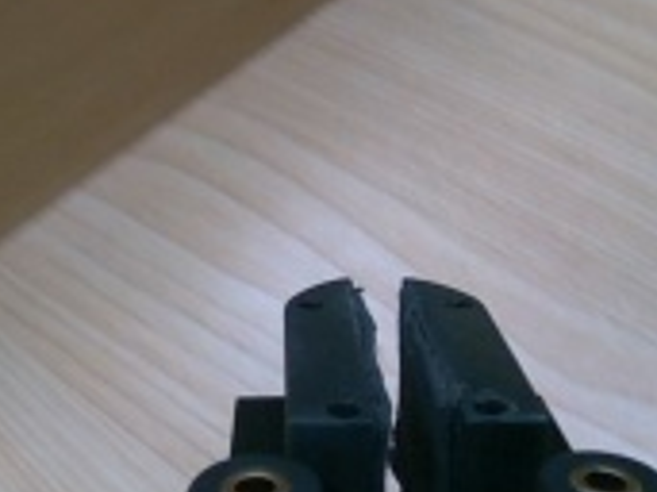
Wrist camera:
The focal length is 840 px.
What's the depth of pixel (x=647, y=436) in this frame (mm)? Approximately 170mm.
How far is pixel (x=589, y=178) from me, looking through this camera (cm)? Approximately 21.4cm.
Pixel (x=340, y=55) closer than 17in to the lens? Yes.
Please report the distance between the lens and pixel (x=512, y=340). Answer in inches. Approximately 7.3in.
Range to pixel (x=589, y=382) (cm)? Approximately 17.8cm.
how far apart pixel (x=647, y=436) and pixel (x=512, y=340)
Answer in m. Approximately 0.034m.
